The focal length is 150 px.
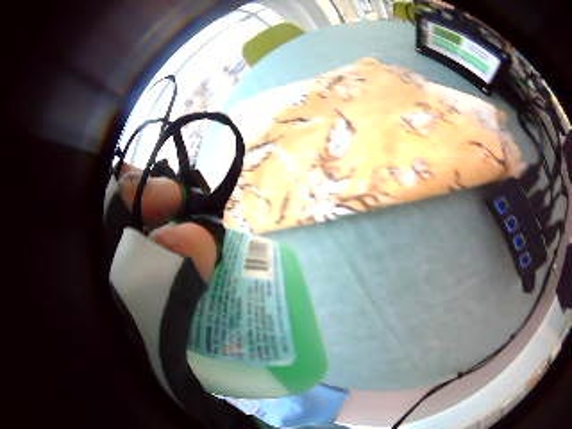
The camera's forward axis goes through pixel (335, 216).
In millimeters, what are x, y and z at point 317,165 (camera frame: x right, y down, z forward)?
(-17, -49, 136)

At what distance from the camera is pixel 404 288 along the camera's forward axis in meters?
0.12

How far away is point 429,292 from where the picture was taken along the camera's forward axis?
0.358 feet

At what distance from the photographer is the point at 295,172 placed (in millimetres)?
142

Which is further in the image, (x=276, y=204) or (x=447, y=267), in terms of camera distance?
(x=276, y=204)

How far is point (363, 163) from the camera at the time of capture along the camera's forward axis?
0.395 feet

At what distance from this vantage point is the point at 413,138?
0.332 feet

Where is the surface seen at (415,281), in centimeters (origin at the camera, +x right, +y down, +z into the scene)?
(7.5, 6.1, 11.5)

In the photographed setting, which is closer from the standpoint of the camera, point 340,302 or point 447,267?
point 447,267

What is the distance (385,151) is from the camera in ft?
0.37

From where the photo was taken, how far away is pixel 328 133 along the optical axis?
130mm

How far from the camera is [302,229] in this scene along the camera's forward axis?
0.511 ft

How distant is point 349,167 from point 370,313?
14.8 cm

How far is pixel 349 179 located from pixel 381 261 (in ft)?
0.26

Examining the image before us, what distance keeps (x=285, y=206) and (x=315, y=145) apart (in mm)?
70

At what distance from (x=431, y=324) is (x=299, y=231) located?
0.18m

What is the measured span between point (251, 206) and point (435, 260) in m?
0.21

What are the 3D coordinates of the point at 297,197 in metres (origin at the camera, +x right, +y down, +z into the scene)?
(-0.038, -0.019, 0.144)

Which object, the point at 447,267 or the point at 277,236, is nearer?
the point at 447,267

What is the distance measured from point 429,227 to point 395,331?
11.8 cm

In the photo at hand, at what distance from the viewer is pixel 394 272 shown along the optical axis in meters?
0.12
